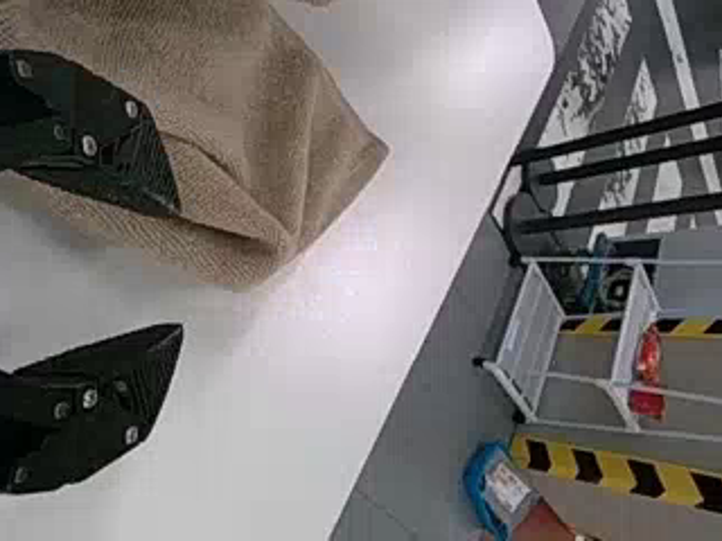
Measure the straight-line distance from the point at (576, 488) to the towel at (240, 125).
roughly 2.14 metres
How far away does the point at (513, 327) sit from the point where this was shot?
roughly 1.95 metres
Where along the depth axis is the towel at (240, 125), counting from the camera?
roughly 0.28 metres
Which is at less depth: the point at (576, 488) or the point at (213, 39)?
the point at (213, 39)
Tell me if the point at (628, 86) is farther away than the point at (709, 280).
yes
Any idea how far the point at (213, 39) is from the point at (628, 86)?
roughly 3.77 metres
